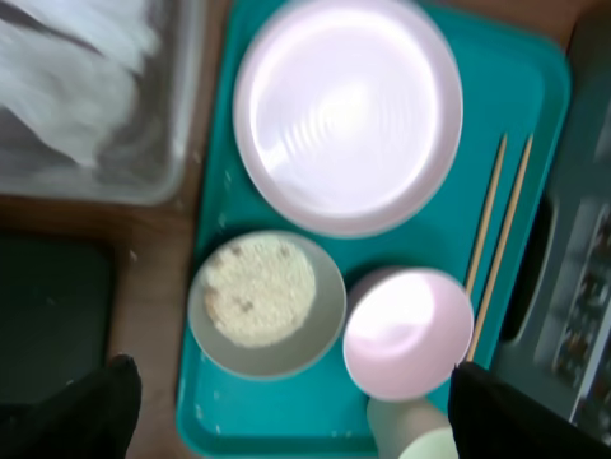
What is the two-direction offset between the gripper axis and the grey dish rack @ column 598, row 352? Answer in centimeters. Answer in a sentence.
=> Go 24 cm to the right and 16 cm down.
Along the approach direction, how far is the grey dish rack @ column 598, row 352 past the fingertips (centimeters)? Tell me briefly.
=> 18 cm from the fingertips.
